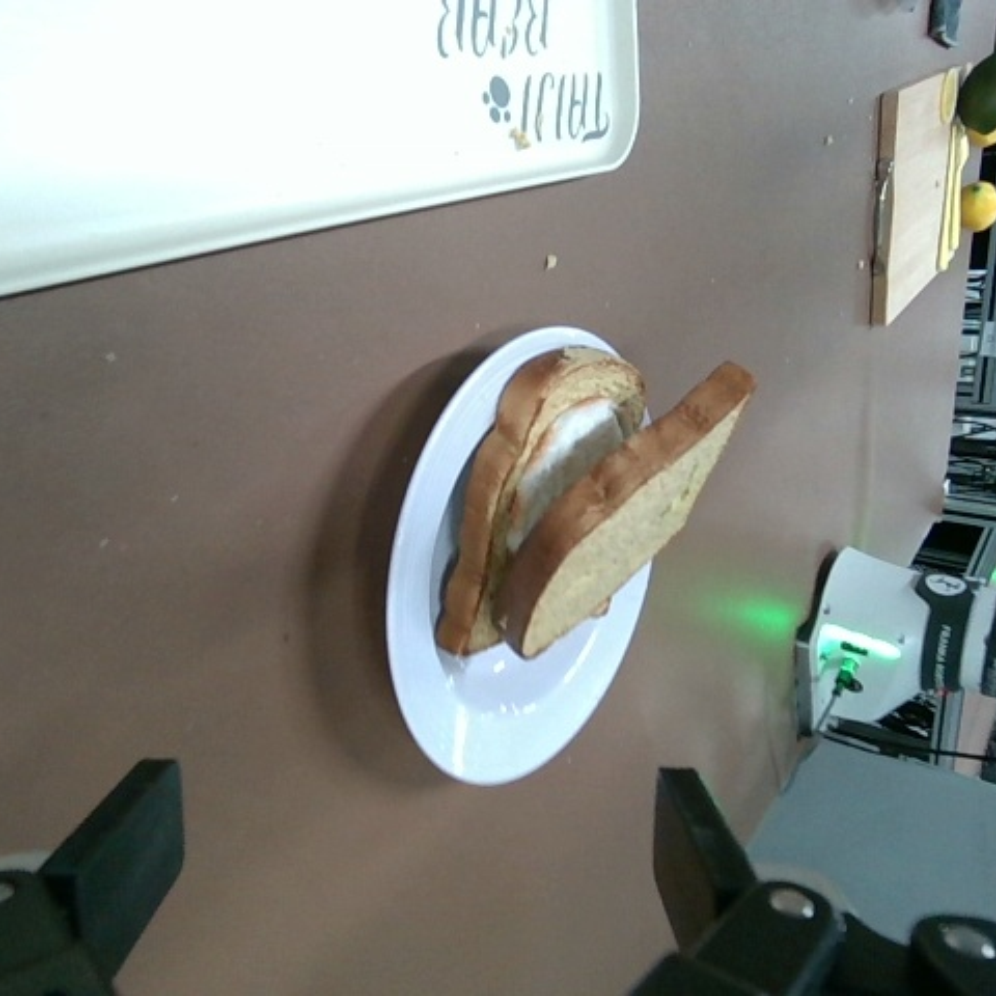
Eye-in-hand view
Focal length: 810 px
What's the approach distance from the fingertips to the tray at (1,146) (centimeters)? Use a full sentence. The fingertips would come level with the tray at (1,146) after a forward move of 5.8 cm.
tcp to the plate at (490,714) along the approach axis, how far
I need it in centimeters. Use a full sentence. The approach depth from the fingertips to the plate at (490,714) is about 21.8 cm.
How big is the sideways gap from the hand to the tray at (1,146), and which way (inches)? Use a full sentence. The lateral move that lines the hand up with the tray at (1,146) is 4.4 in to the left.
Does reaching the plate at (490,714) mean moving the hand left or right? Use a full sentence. The lateral correction needed for the plate at (490,714) is to the right.
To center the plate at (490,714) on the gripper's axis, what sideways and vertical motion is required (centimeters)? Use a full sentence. The sideways and vertical offset from the gripper's axis to the plate at (490,714) is 1.9 cm to the right and 5.7 cm down.
